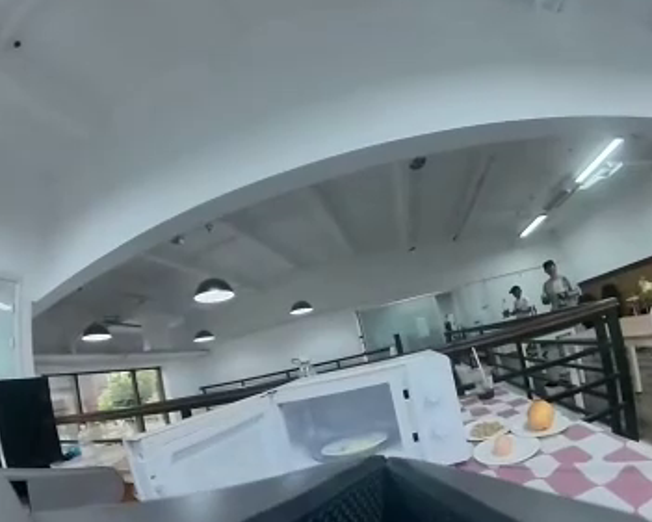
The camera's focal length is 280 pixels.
**The surface at [576, 181] and the plate located at [350, 444]: which one is nearer to the camera?**
The plate located at [350, 444]

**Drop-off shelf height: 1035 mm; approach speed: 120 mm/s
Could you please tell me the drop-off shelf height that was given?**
The drop-off shelf height given is 1035 mm.

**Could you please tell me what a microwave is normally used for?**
A microwave is normally used for heating or cooking food.

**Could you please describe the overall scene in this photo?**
The photo shows a bright indoor space with white walls, dome-shaped hanging lamps and dark railings. In front there is an open white microwave beside a table with a pink and white checkered cloth, which holds plates of food. A couple of people can be seen in the background.

